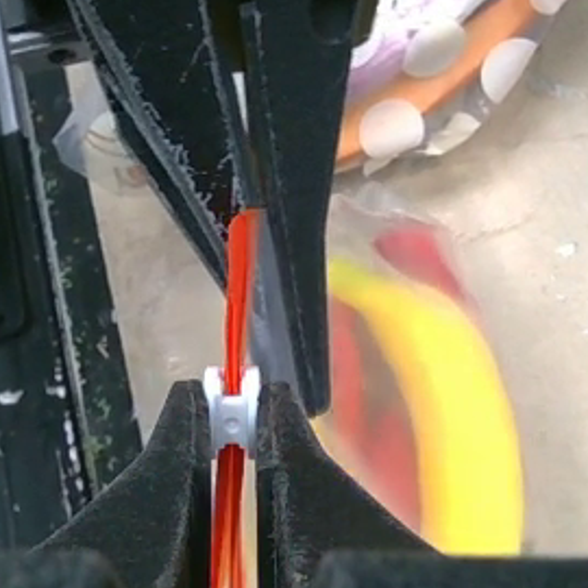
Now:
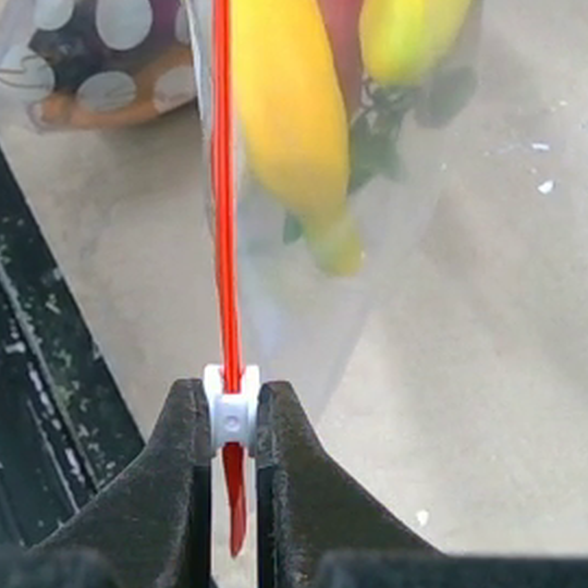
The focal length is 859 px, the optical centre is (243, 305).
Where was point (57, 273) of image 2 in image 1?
[114, 316]
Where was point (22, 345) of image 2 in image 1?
[64, 389]
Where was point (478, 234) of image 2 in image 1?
[553, 419]
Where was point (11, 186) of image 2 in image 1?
[88, 211]
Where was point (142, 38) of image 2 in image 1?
hidden
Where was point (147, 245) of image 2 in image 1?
[208, 320]
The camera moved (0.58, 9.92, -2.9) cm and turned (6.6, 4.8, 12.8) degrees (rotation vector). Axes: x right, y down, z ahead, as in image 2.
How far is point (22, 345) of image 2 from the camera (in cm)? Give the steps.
Same point in image 1: (64, 389)
Lens distortion: small
With the camera's turn undone = (64, 389) rotated by (-6.6, -4.8, -12.8) degrees = (19, 540)
Shift in y = 540 − 345 = 195 px
Pixels from centre = 540 − 305 = 235 px
Depth = (focal length × move down − pixels from centre × move ahead) / shift = (859 × 9.92 − 235 × (-2.9)) / 195 = (8521.28 − (-681.5)) / 195 = 9202.78 / 195 = 47.2 cm
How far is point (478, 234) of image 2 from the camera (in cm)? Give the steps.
Same point in image 1: (553, 419)
Lens distortion: small
With the camera's turn undone = (553, 419) rotated by (-6.6, -4.8, -12.8) degrees = (507, 453)
Shift in y = 453 − 234 = 219 px
Pixels from centre = 453 − 305 = 148 px
Depth = (focal length × move down − pixels from centre × move ahead) / shift = (859 × 9.92 − 148 × (-2.9)) / 219 = (8521.28 − (-429.2)) / 219 = 8950.48 / 219 = 40.9 cm
